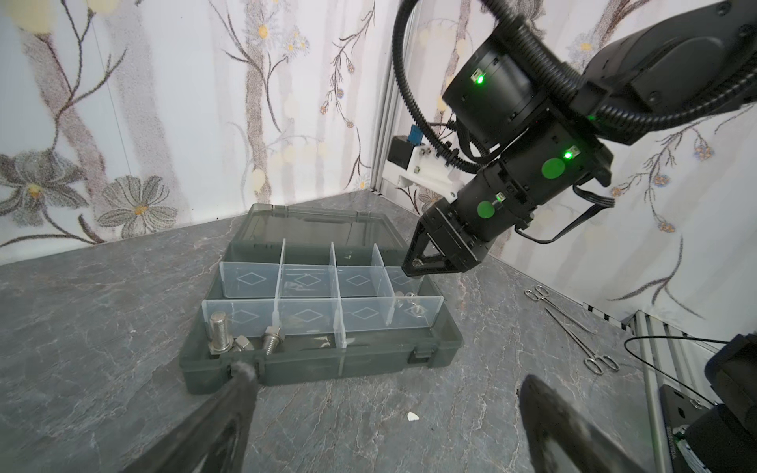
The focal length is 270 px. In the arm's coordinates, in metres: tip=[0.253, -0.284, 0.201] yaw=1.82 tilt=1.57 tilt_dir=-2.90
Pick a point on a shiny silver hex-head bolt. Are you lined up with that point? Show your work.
Shiny silver hex-head bolt: at (274, 334)
Going straight down, the gripper lands: below the image
Gap right in the image ≈ -0.094 m
Gap up in the image ≈ 0.155 m
Image right, in the arm's axes = (cos(yaw), sin(yaw)) = (cos(1.82), sin(1.82)) = (-0.247, 0.969)
Image up, in the arm's axes = (-sin(yaw), cos(yaw)) = (-0.969, -0.247)
Move = gap right · image right + gap up · image up = -0.094 · (-0.247, 0.969) + 0.155 · (-0.969, -0.247) = (-0.127, -0.129) m
Target = tip + move = (0.253, -0.284) + (-0.127, -0.129) = (0.126, -0.413) m
Length of the move = √((-0.127)² + (-0.129)²) = 0.181 m
Lined up (within 0.02 m)? 0.181 ≥ 0.02, so no
